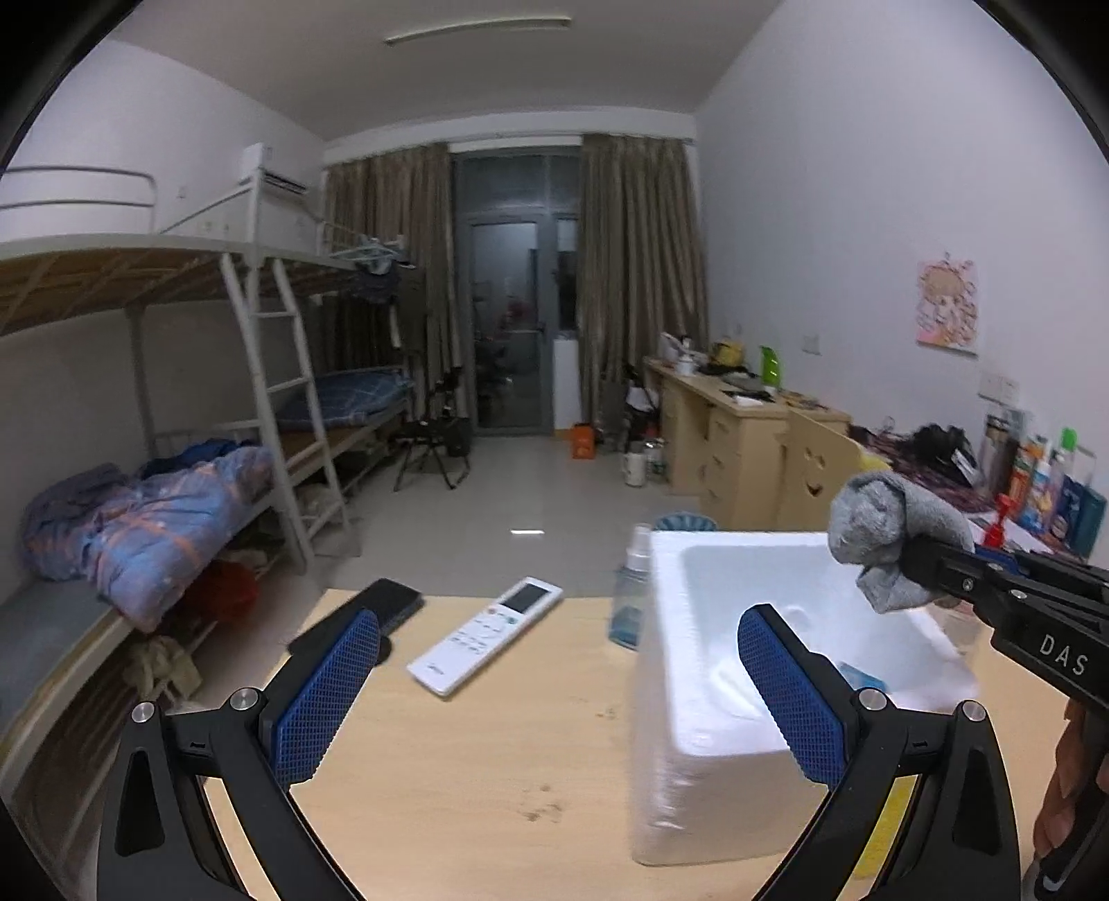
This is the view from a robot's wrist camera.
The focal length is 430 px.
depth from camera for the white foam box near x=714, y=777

Looks like 13.2 centimeters.

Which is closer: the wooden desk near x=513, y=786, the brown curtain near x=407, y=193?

That's the wooden desk.

